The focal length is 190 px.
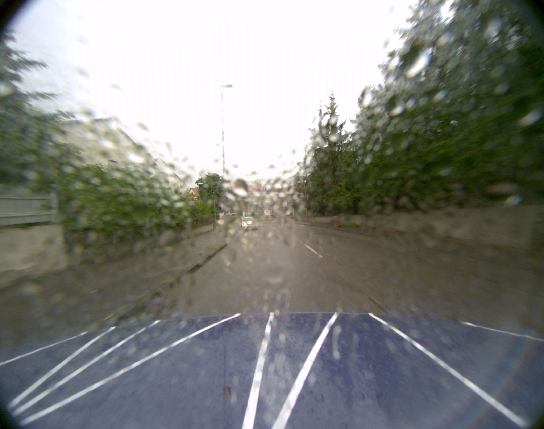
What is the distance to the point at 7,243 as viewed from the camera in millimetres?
4059

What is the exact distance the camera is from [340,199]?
1754cm

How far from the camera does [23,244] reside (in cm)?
430

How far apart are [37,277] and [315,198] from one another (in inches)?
848

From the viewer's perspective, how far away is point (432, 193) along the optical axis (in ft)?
27.3

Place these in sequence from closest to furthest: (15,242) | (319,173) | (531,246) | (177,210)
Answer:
1. (15,242)
2. (531,246)
3. (177,210)
4. (319,173)

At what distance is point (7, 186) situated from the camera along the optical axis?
13.9 ft

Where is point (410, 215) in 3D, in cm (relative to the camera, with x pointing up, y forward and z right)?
(-4, 1038, 757)

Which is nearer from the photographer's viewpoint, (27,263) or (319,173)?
(27,263)

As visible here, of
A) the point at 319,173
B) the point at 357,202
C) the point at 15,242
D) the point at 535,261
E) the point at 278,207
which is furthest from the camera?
the point at 278,207

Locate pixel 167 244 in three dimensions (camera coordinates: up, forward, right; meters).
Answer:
(-1.61, 10.23, -5.61)

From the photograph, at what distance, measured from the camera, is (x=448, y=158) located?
643cm

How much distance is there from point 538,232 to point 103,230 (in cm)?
1309

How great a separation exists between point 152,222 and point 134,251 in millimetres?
1366

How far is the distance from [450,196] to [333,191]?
944cm

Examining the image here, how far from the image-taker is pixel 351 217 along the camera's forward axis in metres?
16.8

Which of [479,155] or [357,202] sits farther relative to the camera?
[357,202]

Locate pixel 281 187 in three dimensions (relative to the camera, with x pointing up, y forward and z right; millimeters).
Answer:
(8328, 58413, 2874)

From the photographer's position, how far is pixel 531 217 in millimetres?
5590

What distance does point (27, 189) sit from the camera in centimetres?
444

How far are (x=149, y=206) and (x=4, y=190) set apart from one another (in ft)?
15.4

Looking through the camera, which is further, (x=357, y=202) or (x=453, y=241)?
(x=357, y=202)

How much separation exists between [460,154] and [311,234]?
29.3 ft
